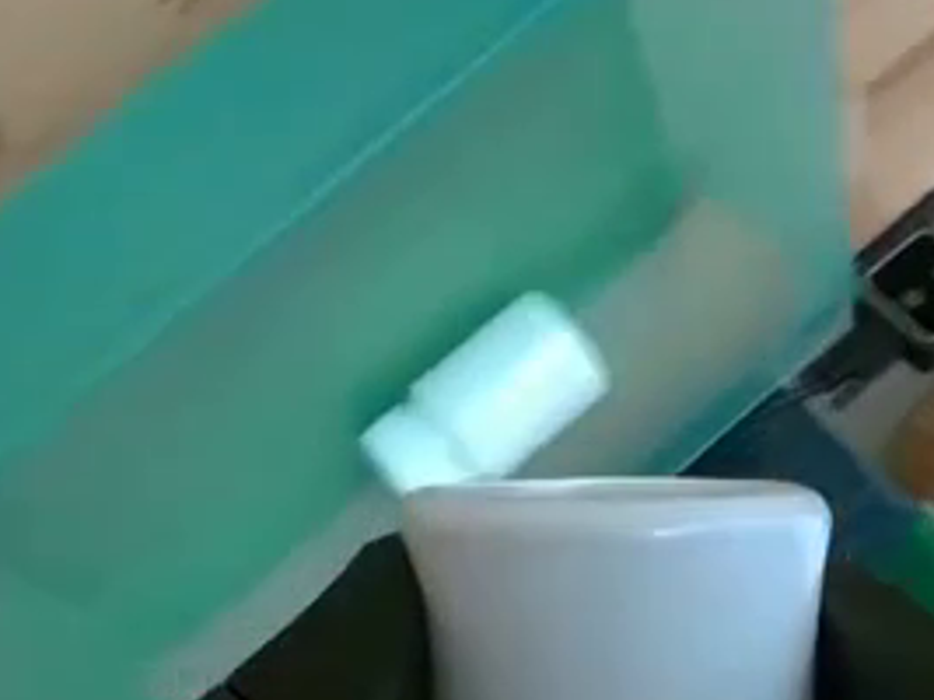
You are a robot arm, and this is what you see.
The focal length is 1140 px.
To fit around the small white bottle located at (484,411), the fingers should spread 1.4 inches.
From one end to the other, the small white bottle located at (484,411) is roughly 2.9 inches.
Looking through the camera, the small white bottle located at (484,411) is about 13.3 inches away.
